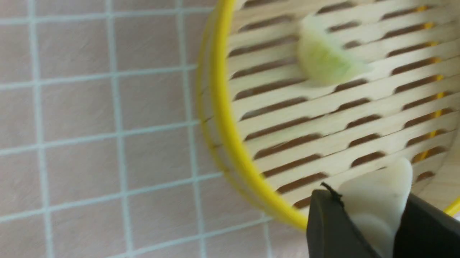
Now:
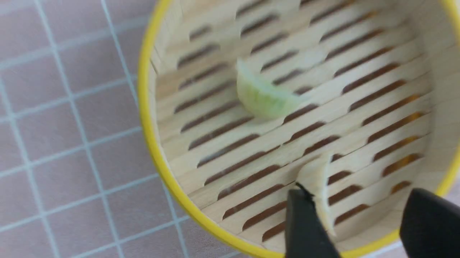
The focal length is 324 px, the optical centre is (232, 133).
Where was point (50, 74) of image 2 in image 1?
out of view
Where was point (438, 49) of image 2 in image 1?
out of view
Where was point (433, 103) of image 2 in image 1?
out of view
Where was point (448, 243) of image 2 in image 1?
on the gripper
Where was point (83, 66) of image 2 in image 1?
out of view
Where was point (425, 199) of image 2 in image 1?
on the gripper
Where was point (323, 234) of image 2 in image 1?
on the gripper
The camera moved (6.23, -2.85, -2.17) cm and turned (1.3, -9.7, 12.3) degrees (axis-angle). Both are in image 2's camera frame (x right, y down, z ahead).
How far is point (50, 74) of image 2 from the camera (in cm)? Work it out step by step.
Match in image 1: out of view, so can't triangulate
Estimated depth ≈ 23.9 cm
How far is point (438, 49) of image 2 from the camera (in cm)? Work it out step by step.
Match in image 1: out of view, so can't triangulate
Estimated depth ≈ 21.8 cm
